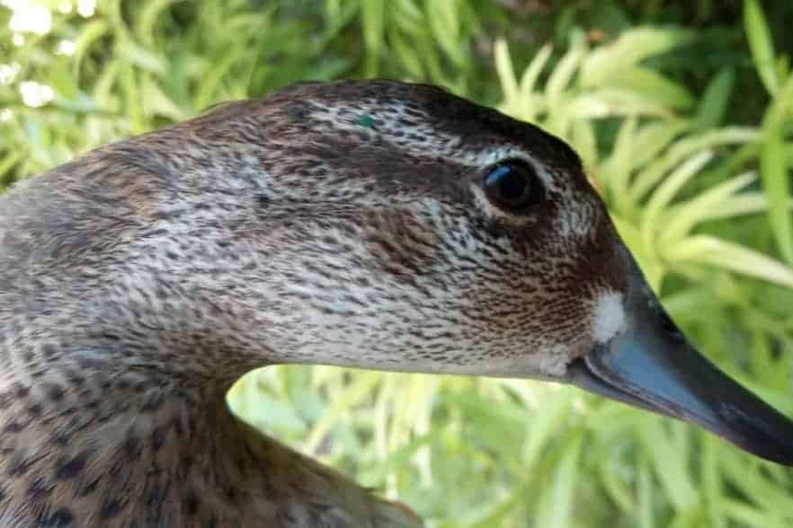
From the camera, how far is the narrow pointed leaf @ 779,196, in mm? Depth: 513 mm.
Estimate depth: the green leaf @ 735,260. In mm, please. Approximately 532 mm.
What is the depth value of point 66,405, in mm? Approximately 341 mm.
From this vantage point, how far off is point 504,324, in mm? Point 504,324 sits about 376 mm away.
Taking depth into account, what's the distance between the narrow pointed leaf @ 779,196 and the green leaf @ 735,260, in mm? ~36 mm
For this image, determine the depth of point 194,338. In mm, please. Its depth is about 352 mm.
